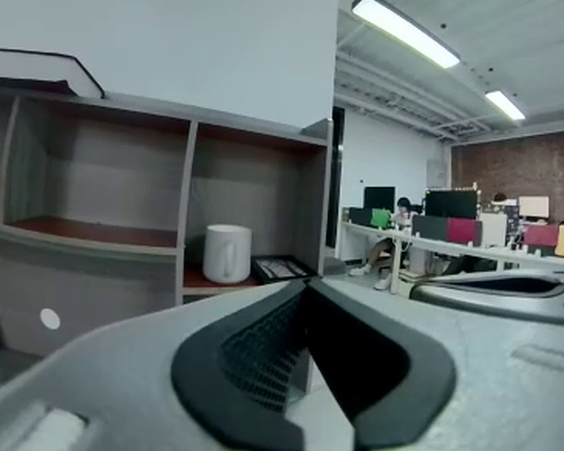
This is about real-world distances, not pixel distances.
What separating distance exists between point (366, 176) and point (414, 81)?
1.718 m

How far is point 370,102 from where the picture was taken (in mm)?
3208

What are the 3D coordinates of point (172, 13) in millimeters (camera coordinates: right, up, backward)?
(-271, 460, -371)

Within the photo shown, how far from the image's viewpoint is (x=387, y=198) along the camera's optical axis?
283.4 centimetres

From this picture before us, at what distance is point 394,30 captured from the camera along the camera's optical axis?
1.179 metres

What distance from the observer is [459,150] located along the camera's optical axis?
154.72 inches

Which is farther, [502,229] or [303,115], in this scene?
[502,229]

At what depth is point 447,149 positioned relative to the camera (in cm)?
415.6

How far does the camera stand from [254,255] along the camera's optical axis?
548 mm

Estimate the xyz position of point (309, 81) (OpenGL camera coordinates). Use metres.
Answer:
(0.066, 0.369, -0.520)

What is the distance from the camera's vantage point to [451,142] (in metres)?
3.962

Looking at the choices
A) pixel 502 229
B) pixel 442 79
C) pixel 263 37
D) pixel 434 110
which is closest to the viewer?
pixel 263 37

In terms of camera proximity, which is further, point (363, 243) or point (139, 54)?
point (363, 243)

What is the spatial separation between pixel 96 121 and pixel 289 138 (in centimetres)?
39.0

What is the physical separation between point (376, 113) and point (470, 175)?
2.463m

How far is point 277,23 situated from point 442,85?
10.737 ft

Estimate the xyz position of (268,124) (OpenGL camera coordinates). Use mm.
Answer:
(-35, 224, -489)

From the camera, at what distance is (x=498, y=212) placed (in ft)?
5.432

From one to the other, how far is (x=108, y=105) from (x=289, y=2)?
546 mm

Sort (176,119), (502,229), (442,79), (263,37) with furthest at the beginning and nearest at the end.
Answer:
1. (442,79)
2. (502,229)
3. (263,37)
4. (176,119)

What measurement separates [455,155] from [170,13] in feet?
17.927

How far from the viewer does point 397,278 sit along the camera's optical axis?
9.021 ft

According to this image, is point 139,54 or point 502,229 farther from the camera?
point 502,229
